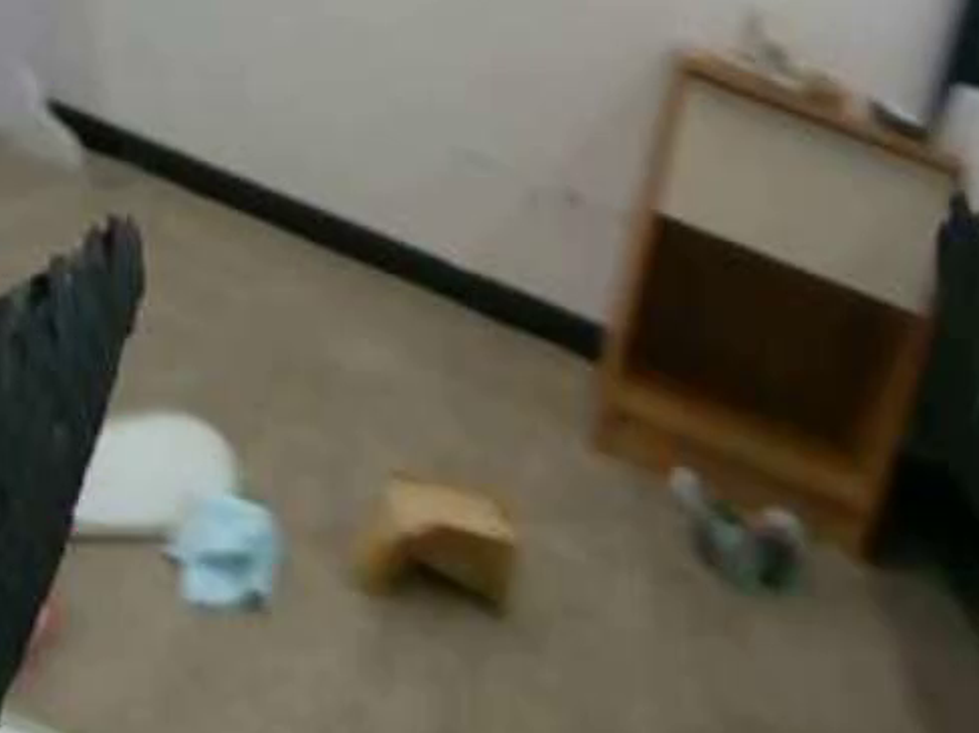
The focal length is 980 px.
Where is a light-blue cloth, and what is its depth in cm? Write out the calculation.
Pixel: (226, 546)
Opposite edges: (168, 550), (281, 550)
Span in pixels = 281 - 168 = 113 px
True span ≈ 10.3 cm
Distance = focal length · true span / span in pixels = 980 · 10.3 / 113 = 89.3 cm
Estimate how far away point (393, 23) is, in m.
1.673
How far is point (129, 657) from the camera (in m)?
0.793
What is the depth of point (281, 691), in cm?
81.5
